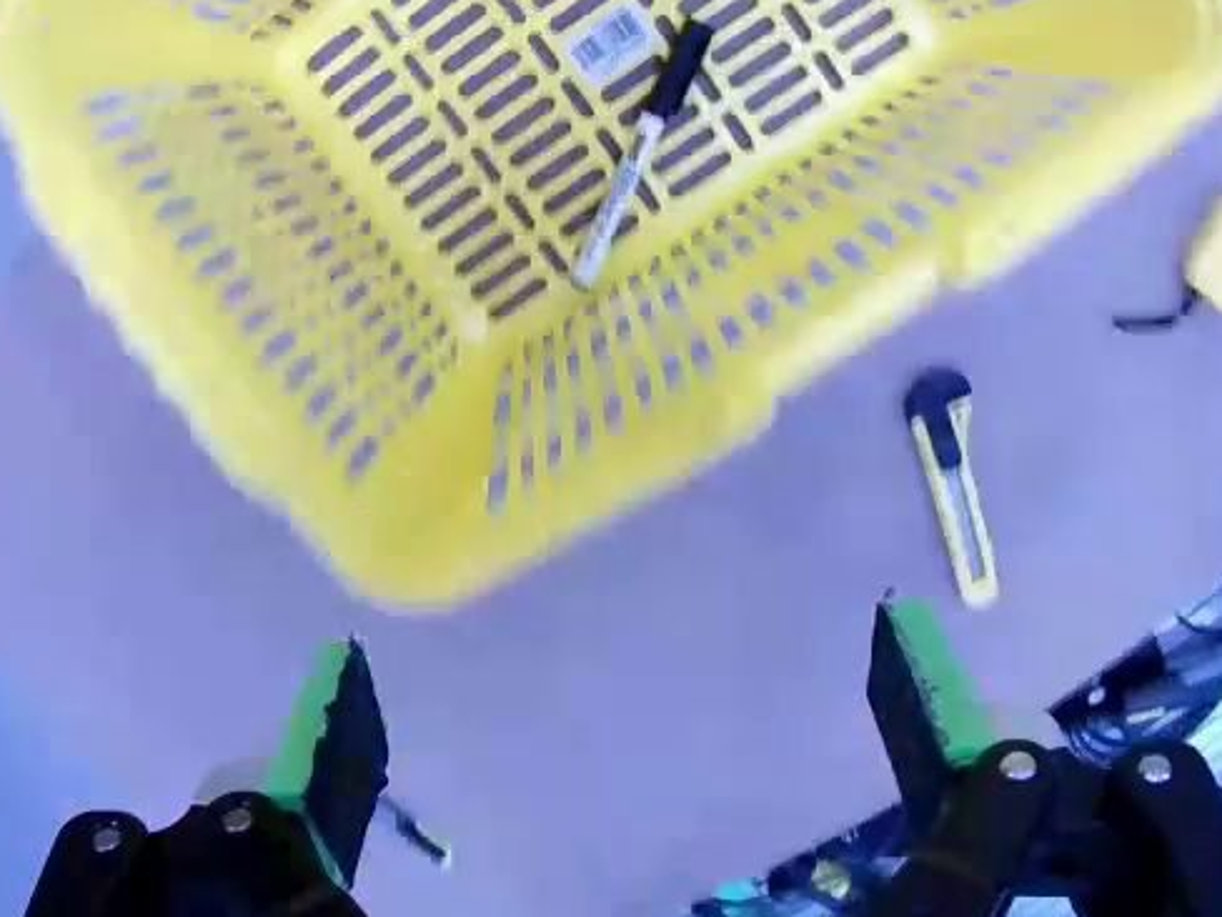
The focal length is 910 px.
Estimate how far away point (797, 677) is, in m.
0.49
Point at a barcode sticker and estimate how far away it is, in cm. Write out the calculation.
Location: (612, 43)
Edge pixels: (577, 65), (650, 20)
Size in pixels = sqrt((650 - 577)^2 + (65 - 20)^2) = 86 px
Real size: about 4.0 cm
Depth = focal length * real size / size in pixels = 910 * 4.0 / 86 = 42.3 cm
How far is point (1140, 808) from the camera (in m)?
0.08
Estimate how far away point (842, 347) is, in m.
0.26
